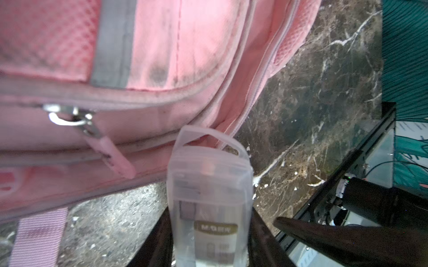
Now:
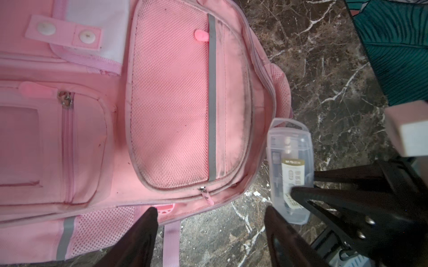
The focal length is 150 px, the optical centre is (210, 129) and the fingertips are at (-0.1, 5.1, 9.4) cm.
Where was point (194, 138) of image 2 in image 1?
out of view
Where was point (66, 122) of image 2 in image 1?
out of view
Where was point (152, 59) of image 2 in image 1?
out of view
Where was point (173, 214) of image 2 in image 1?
[23, 196]
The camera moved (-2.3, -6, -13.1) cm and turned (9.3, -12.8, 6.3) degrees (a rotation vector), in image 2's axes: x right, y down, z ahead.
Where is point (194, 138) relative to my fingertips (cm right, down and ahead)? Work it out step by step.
Match in image 1: out of view, so can't triangulate
Depth ~ 18.3 cm
Right of the camera = (x - centre x) * depth / focal length = (194 - 210) * 18.3 / 150 = -2.0 cm
Down from the camera = (y - centre y) * depth / focal length = (138 - 129) * 18.3 / 150 = 1.1 cm
Offset = (right, down, depth) - fingertips = (-2.0, 1.1, 18.3) - (-0.1, 5.1, 9.4) = (-1.9, -4.0, 8.9) cm
Would the fingertips close on that exact spot? no
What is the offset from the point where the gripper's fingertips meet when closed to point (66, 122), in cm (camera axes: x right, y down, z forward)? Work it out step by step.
Match in image 1: out of view, so can't triangulate
Depth ~ 14.4 cm
Right of the camera ~ -13.7 cm
Down from the camera ~ -0.5 cm
Offset = (right, down, depth) - fingertips = (-13.7, -0.5, 14.4) - (-0.1, 5.1, 9.4) = (-13.6, -5.6, 5.0) cm
Would the fingertips close on that exact spot? no
